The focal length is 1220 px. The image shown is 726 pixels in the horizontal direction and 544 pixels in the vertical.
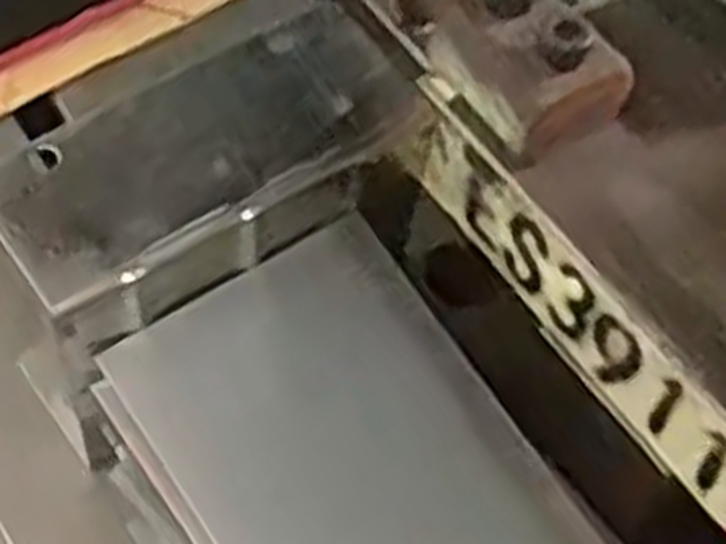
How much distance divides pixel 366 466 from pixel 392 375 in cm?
3.9

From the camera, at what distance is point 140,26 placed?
0.664 m

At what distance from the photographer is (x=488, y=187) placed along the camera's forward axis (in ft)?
1.550

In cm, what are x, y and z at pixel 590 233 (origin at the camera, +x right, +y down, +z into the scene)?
(7.9, -1.3, 44.8)

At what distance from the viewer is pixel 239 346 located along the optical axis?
0.476 meters

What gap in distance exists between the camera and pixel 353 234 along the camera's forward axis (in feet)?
1.583

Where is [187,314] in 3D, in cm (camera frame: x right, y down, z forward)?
(-6.7, 1.6, 46.3)

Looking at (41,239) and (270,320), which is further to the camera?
(270,320)

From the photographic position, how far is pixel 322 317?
19.08 inches

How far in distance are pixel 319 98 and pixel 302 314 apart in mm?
82

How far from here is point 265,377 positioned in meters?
0.482

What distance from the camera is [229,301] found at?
1.548 feet

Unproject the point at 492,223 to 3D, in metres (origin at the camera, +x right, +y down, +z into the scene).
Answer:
(0.048, -0.018, 0.477)

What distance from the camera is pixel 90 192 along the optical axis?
0.447 meters

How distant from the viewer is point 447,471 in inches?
19.67

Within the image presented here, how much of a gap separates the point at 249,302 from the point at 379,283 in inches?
2.07

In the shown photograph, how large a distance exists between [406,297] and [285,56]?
10.6 cm

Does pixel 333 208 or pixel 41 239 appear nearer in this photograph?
pixel 41 239

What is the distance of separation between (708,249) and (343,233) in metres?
0.133

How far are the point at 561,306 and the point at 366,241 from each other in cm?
7.9
